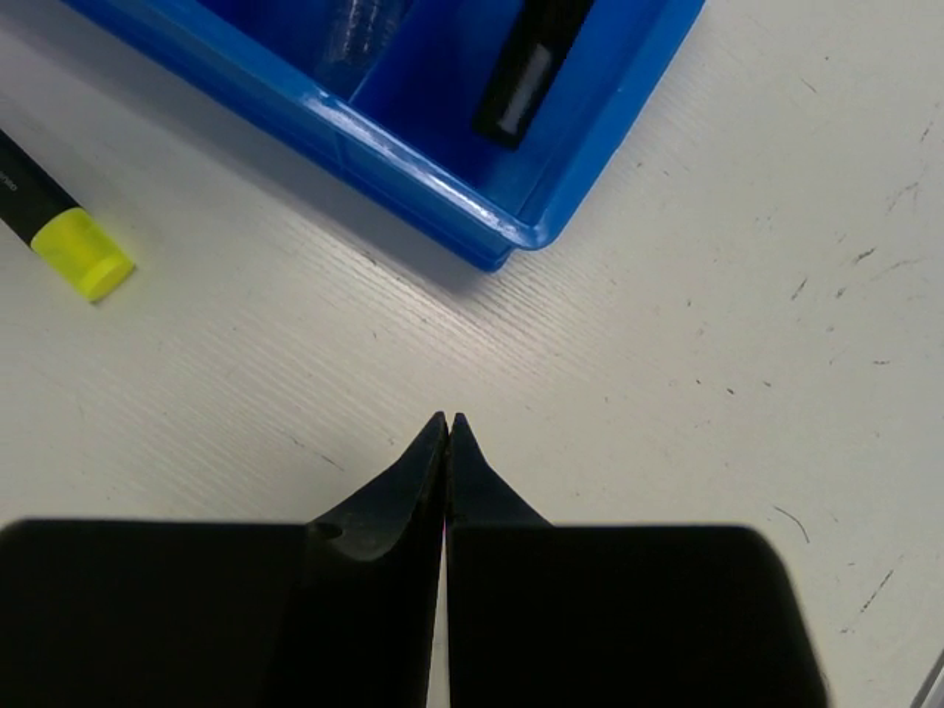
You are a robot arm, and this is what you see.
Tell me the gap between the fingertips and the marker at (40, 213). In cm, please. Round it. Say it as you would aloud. twenty-two centimetres
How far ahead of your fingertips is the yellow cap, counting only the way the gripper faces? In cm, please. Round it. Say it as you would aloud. eleven centimetres
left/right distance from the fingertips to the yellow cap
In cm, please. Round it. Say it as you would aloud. left: seventeen centimetres
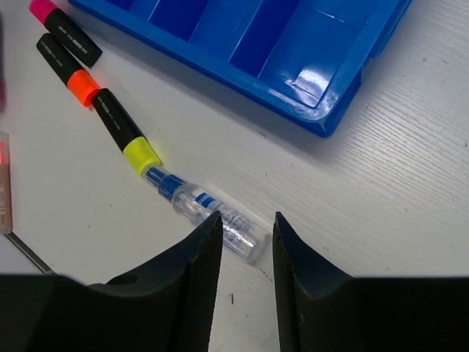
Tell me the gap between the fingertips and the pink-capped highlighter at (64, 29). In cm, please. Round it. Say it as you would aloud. thirty-five centimetres
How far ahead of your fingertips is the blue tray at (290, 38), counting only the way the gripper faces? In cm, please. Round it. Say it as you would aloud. twenty-one centimetres
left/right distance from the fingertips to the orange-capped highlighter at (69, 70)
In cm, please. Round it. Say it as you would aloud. left: twenty centimetres
